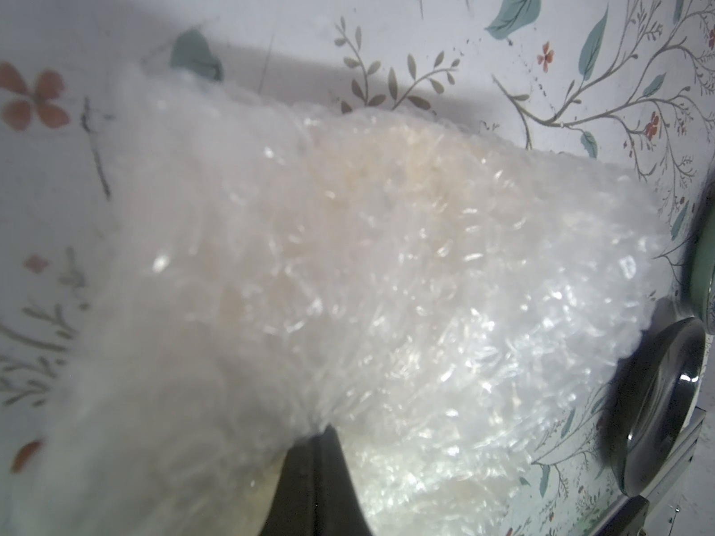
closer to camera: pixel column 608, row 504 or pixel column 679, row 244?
Pixel column 679, row 244.
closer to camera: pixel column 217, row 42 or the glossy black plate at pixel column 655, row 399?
Pixel column 217, row 42.
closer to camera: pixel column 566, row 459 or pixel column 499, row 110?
Pixel column 499, row 110.
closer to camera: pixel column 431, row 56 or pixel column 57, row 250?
Pixel column 57, row 250.
